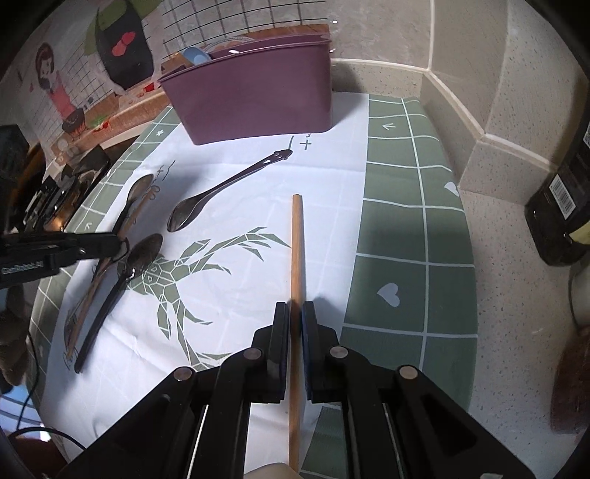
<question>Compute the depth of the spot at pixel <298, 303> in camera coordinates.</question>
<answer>about 13.1 cm</answer>
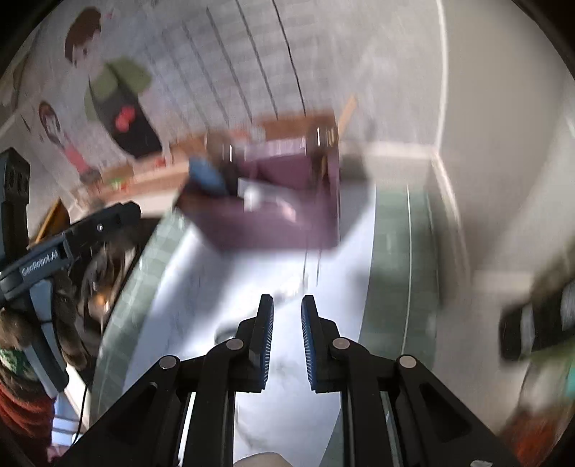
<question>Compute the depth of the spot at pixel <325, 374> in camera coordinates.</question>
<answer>about 6.4 cm</answer>
